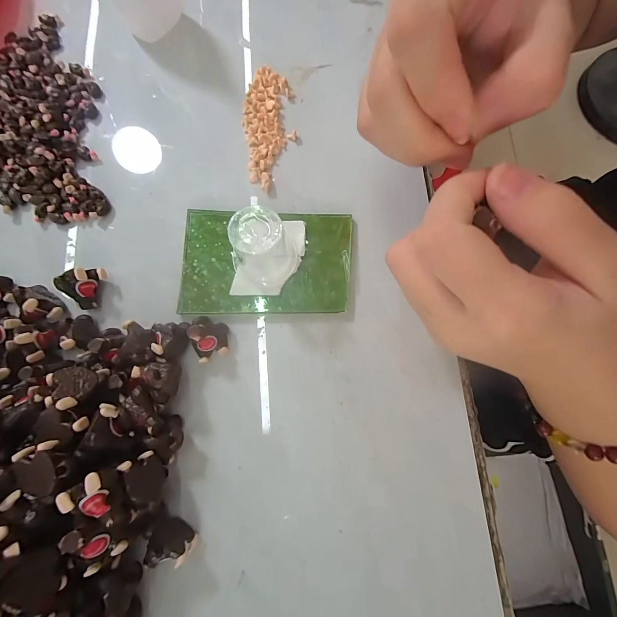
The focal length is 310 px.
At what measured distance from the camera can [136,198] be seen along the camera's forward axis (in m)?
0.209

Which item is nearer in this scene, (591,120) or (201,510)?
(201,510)

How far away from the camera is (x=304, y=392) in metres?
0.182

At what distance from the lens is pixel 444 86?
10.5 centimetres

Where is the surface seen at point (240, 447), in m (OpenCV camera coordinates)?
(-0.038, 0.077, 0.175)

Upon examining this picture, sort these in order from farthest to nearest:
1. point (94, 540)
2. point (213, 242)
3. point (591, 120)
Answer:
1. point (591, 120)
2. point (213, 242)
3. point (94, 540)

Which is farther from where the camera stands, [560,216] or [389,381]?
[389,381]

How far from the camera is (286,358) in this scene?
7.25 inches

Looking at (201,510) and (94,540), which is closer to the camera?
(94,540)

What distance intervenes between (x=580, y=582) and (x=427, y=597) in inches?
33.96

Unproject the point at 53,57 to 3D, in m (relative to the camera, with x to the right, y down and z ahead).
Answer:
(-0.188, -0.185, 0.232)

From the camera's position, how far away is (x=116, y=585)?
0.141m

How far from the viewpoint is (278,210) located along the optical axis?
0.204 metres

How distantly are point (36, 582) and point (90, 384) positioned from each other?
0.251ft

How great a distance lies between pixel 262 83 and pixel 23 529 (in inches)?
11.04

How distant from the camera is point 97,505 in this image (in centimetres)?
13.1

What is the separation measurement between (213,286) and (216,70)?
17.8 centimetres

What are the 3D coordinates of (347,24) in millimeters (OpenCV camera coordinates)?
(30, -220, 242)

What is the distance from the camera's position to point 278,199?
20.6 centimetres

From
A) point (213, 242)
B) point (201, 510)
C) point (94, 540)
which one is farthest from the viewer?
point (213, 242)

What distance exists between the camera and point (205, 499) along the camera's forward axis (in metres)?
0.168

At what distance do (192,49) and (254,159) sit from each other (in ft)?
0.380

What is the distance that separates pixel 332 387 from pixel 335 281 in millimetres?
63
